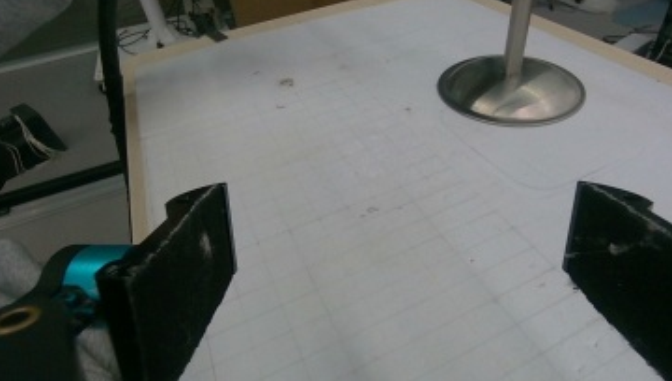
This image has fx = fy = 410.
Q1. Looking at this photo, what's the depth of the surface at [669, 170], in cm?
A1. About 30.2 cm

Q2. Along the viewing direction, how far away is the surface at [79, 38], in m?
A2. About 2.673 m

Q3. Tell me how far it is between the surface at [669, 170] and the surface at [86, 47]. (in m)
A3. About 3.205 m

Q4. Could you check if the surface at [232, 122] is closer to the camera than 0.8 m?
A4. Yes

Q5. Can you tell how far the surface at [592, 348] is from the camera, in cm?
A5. About 21.2 cm

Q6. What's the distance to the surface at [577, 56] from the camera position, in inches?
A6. About 17.8 in

